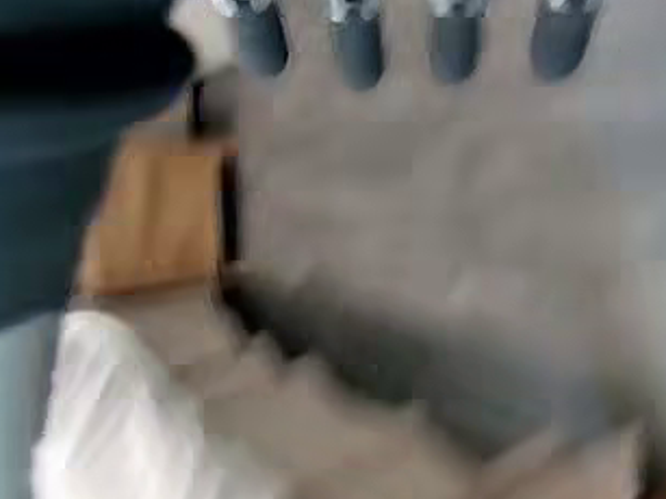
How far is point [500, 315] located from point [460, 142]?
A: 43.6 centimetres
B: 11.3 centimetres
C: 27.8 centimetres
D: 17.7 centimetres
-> C
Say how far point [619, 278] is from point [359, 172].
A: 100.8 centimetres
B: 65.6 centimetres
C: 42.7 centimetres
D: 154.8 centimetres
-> B
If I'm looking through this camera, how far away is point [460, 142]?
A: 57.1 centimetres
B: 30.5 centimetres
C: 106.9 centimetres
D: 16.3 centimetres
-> C
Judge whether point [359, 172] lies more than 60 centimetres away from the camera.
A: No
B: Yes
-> B
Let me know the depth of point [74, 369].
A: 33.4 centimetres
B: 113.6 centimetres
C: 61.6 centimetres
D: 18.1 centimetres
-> B
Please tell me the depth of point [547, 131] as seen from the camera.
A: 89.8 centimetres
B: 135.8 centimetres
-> A
